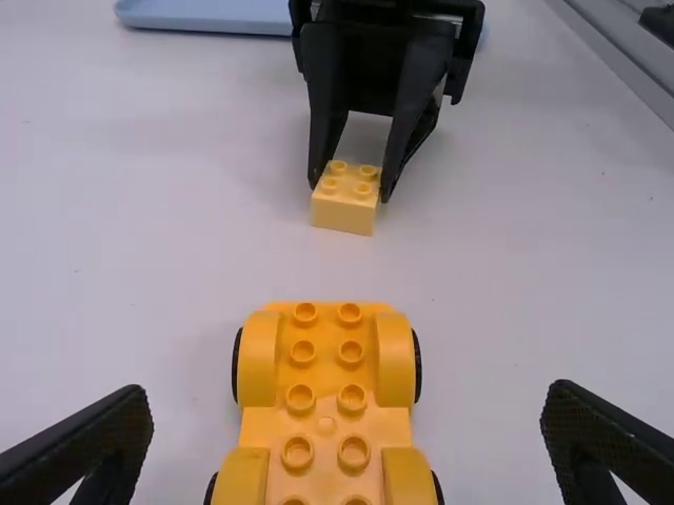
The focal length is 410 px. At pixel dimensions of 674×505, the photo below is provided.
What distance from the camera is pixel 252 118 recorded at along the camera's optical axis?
0.972ft

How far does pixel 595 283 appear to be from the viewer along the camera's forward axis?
198mm

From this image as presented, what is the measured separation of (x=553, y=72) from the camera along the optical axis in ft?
1.260

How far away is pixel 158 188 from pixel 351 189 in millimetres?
113

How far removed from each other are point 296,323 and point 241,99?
0.760 feet

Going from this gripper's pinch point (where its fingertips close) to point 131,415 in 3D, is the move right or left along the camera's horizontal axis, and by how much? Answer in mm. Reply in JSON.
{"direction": "left", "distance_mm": 46}

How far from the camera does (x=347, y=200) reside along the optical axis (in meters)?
0.201

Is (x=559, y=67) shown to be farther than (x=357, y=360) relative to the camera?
Yes

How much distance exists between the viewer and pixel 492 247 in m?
0.213

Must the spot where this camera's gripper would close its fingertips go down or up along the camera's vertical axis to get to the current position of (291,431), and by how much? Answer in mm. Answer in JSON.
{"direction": "down", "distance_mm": 18}

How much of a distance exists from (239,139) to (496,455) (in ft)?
0.770

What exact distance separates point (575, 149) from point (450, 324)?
19.0 cm

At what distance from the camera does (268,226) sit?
0.707 ft

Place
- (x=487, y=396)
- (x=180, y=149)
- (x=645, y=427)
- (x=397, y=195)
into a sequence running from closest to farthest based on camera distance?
(x=645, y=427) < (x=487, y=396) < (x=397, y=195) < (x=180, y=149)

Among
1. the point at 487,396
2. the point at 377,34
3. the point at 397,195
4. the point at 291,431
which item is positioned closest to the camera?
the point at 291,431

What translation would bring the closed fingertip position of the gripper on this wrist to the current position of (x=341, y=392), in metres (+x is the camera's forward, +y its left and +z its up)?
(0.034, 0.002, -0.008)

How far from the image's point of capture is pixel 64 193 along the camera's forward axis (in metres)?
0.228

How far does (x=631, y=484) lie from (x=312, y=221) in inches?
6.74

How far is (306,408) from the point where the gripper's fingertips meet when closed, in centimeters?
3.4

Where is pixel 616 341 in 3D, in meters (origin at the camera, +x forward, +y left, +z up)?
(0.175, -0.116, -0.037)

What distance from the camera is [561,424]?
8.7cm

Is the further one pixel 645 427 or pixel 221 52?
pixel 221 52

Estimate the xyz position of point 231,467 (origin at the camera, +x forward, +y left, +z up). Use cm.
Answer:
(10.6, 3.0, -5.5)

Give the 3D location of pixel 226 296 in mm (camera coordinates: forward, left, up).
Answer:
(183, 53, -18)

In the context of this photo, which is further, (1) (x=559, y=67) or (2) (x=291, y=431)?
(1) (x=559, y=67)

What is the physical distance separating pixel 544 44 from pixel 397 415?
0.459 m

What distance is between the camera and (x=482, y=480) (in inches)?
5.29
